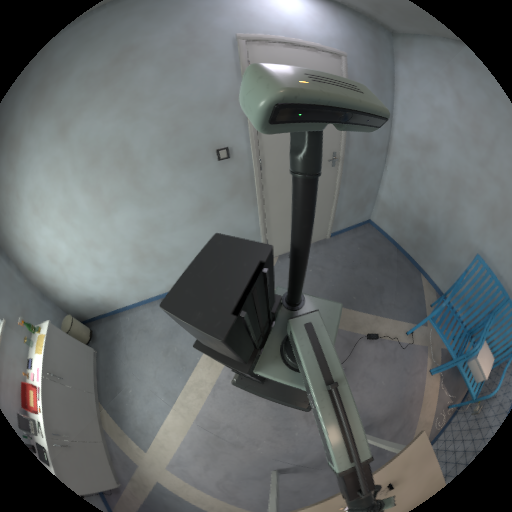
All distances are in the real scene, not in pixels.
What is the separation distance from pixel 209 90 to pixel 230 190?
2.429 feet

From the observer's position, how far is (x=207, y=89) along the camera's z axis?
709mm

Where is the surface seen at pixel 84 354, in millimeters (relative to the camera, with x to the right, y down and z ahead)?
(-1771, 1017, 1037)

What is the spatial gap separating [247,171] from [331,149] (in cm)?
79.0

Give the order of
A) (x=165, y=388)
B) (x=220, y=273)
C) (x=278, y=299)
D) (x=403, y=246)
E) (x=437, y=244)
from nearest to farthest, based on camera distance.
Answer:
(x=220, y=273)
(x=278, y=299)
(x=165, y=388)
(x=437, y=244)
(x=403, y=246)

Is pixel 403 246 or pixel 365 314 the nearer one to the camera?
pixel 365 314

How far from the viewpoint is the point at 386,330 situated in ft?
4.044

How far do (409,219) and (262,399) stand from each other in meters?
2.375

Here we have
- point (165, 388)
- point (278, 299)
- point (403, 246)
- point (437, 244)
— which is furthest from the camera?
point (403, 246)

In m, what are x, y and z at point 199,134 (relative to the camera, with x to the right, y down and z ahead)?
(-0.351, -0.755, 0.902)

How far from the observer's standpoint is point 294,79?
0.119m

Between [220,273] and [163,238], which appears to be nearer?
[220,273]

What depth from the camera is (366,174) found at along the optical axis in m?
1.608

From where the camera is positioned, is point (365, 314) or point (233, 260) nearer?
point (233, 260)

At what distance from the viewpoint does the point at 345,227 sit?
2.109 m

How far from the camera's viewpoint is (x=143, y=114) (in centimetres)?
66.7

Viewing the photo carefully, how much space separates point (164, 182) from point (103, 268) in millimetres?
994

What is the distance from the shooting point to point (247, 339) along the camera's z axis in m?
0.404

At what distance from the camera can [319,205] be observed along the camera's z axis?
1.689 metres

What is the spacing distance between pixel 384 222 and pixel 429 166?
3.390 feet

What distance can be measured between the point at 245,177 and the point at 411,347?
6.788ft

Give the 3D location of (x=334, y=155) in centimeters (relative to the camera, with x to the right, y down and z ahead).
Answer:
(70.1, -89.8, 132.6)

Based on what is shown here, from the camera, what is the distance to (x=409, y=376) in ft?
2.896
